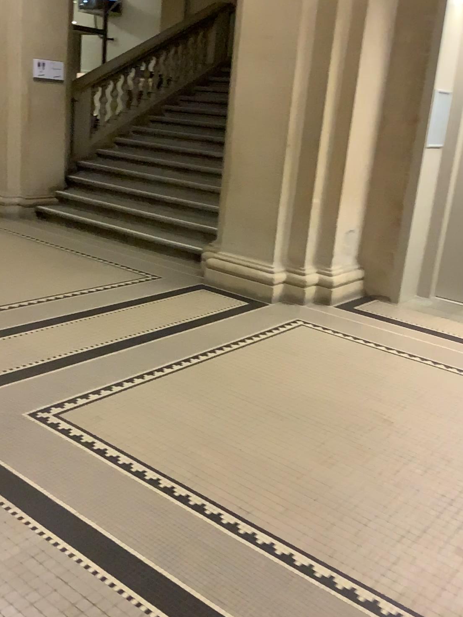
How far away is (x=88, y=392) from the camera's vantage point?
347 cm

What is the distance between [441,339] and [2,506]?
335cm

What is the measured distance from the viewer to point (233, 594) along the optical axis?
217cm

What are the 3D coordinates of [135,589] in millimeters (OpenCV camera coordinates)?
(-301, 877, 2143)

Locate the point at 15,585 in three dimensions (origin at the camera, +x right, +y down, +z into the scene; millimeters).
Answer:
(-668, 856, 2100)

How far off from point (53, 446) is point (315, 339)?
2.17 metres

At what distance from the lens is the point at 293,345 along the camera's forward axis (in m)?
4.42

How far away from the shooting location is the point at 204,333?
177 inches

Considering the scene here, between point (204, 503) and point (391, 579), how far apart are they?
28.5 inches

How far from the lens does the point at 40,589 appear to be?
82.6 inches

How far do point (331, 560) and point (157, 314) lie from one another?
2653 mm

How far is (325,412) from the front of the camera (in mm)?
3513

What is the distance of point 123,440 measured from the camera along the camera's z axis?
9.93 ft

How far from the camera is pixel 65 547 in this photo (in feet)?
7.51

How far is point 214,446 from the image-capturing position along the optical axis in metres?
3.06

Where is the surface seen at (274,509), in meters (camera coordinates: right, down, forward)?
(0.16, 0.77, 2.63)
